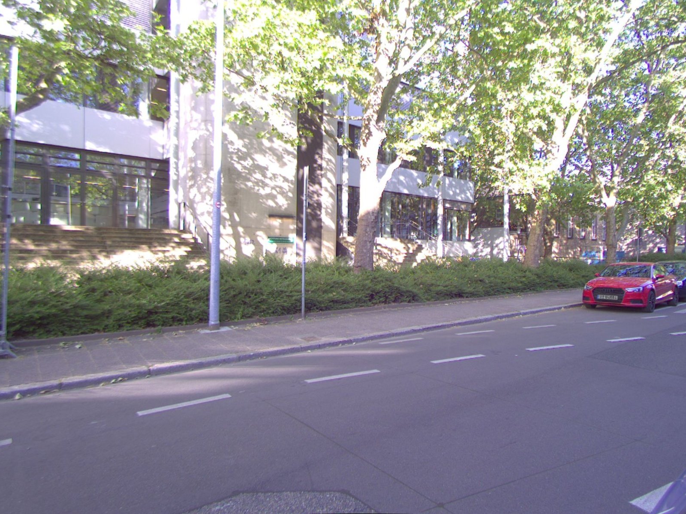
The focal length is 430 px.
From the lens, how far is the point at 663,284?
40.3 ft

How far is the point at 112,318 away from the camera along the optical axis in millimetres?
7420

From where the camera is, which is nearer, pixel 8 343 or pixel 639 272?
pixel 8 343

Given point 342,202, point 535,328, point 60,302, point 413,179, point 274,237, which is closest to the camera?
point 60,302

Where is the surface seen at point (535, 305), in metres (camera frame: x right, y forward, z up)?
(5.68, 12.33, -1.38)

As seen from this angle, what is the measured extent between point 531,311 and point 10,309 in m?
11.4

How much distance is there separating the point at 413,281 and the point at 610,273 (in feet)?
20.8

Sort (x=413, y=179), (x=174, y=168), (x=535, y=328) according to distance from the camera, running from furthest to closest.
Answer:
(x=413, y=179)
(x=174, y=168)
(x=535, y=328)

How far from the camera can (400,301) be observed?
11.4 metres

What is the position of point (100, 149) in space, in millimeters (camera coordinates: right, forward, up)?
(-10227, 18393, 4381)

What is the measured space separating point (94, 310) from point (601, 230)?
2457 inches

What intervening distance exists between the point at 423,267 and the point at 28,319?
10.5 metres

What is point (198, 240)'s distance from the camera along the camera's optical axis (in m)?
16.8

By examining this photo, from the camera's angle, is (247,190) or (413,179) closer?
(247,190)

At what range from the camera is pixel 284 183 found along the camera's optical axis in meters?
18.3

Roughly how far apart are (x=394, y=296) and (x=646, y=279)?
7223mm

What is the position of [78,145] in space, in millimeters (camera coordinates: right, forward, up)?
(-10848, 17949, 4425)

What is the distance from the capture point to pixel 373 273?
11238 mm

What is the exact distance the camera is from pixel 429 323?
30.1 feet

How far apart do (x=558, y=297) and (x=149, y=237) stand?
47.0ft

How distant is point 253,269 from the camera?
958cm

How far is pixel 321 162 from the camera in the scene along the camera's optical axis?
19.4 m
